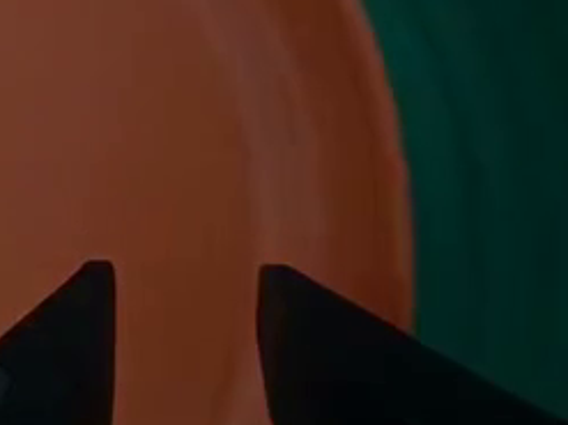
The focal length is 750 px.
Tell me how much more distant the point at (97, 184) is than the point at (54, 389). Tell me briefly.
Estimated 78 mm.
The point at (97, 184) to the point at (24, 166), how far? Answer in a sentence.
I get 16 mm.
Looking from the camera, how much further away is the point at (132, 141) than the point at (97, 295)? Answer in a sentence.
I'd say 53 mm.
